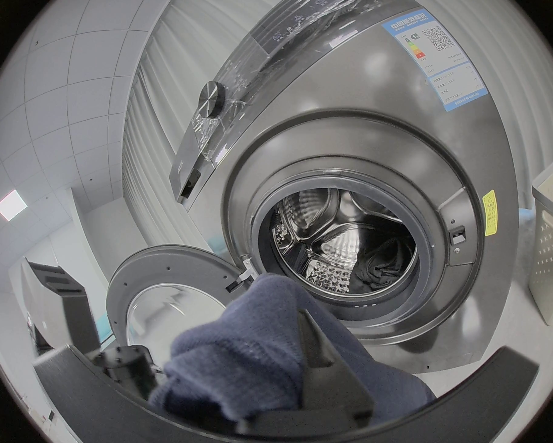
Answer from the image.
How far from the camera would you say the spot at pixel x=394, y=244 is? Answer: 0.331 metres
How far from the camera would you say the spot at pixel x=394, y=268 is? Answer: 0.296 metres
How far from the camera would you say the spot at pixel x=295, y=105 is? Answer: 0.165 metres
How far from the camera would you say the spot at pixel x=391, y=168 is? Answer: 0.147 metres
How far from the camera would you say the spot at pixel x=177, y=212 is? Answer: 1.490 metres
